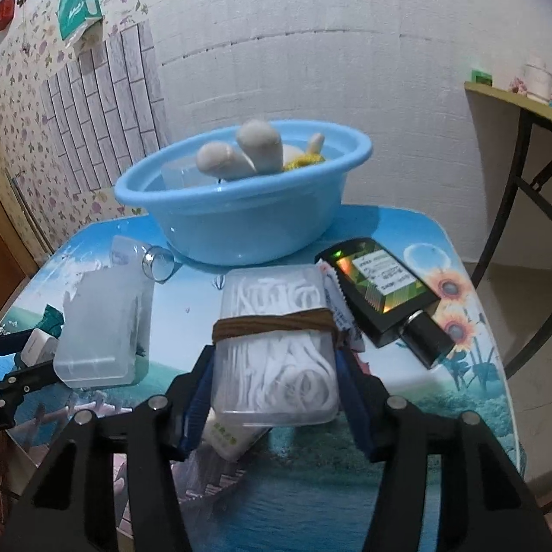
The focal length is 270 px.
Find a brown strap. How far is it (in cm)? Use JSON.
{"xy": [317, 318], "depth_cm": 11.5}
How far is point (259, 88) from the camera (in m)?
0.59
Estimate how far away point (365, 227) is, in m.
0.27
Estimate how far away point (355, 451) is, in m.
0.12
